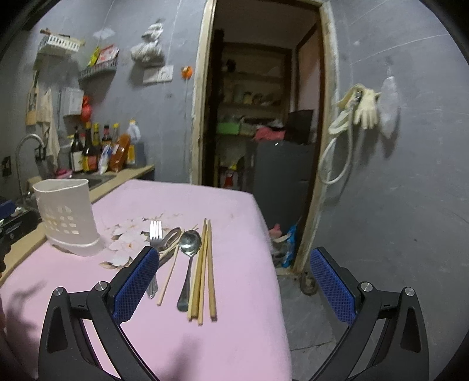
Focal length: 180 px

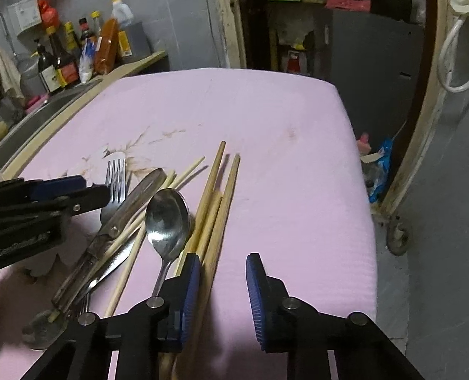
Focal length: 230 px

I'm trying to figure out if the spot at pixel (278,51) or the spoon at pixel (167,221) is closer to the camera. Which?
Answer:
spoon at pixel (167,221)
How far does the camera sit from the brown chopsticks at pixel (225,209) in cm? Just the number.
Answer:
16.0
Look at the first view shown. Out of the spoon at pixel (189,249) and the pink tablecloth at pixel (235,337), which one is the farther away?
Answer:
spoon
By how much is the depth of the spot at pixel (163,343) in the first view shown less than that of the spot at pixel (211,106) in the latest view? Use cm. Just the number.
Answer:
14.4
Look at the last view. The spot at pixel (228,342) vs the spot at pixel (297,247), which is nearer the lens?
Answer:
spot at pixel (228,342)
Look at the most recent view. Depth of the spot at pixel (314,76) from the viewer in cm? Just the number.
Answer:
131.3
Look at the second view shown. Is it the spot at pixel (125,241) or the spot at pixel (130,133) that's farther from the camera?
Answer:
spot at pixel (130,133)
